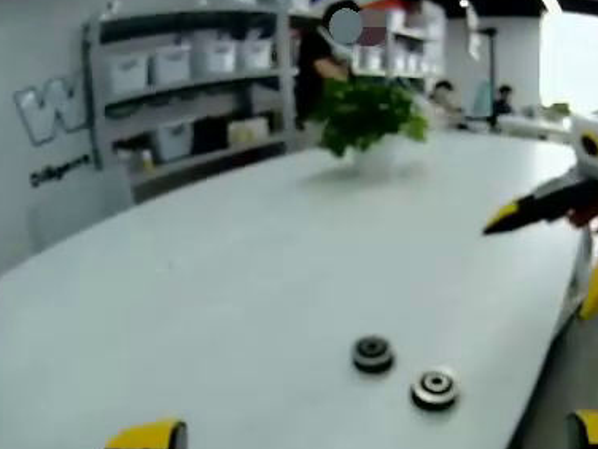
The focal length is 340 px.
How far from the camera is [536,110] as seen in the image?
3.294m

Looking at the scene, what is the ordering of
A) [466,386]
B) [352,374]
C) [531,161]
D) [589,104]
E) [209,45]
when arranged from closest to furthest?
[466,386], [352,374], [531,161], [209,45], [589,104]

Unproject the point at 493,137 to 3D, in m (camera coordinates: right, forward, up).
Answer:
(1.019, 1.565, 0.502)

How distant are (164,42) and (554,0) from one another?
16.236 feet

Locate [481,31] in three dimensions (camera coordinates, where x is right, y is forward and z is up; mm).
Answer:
(1074, 1693, 1301)

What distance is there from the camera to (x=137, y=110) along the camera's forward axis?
7.847 feet

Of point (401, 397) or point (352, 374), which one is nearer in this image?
point (401, 397)

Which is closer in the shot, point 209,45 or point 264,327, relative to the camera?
point 264,327

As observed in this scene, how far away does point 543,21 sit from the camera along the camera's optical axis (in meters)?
3.372

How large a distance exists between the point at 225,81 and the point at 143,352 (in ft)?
7.925

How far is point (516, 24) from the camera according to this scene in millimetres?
3701

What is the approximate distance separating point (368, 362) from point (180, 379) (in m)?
0.211

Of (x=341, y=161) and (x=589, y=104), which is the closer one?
(x=341, y=161)

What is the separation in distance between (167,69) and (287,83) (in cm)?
89.5

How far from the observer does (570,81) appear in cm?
334.2

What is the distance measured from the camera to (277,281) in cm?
50.3

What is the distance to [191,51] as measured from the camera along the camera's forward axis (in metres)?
2.106

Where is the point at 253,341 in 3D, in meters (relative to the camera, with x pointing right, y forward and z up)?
(-0.057, 0.382, -0.135)

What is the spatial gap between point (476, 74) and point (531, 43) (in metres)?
1.090

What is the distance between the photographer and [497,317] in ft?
1.117

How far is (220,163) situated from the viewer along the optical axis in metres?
2.850

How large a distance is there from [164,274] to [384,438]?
18.93 inches

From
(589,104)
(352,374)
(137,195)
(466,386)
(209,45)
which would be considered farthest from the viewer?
(589,104)
